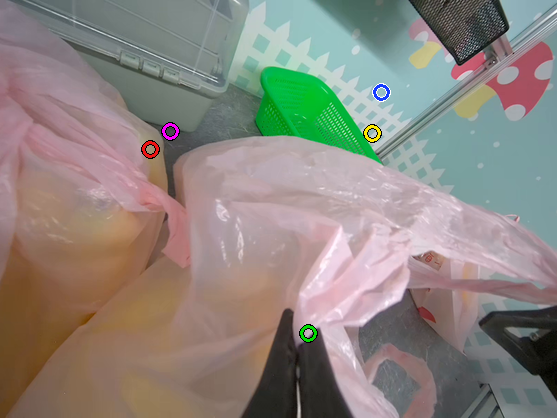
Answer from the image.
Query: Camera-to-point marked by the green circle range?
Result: 7.9 cm
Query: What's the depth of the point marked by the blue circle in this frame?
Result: 68.4 cm
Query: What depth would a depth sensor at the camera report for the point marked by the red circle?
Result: 16.4 cm
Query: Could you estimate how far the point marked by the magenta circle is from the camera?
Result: 38.2 cm
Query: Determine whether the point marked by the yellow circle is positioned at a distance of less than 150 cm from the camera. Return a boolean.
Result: true
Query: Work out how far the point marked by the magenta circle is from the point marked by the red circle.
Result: 24.6 cm
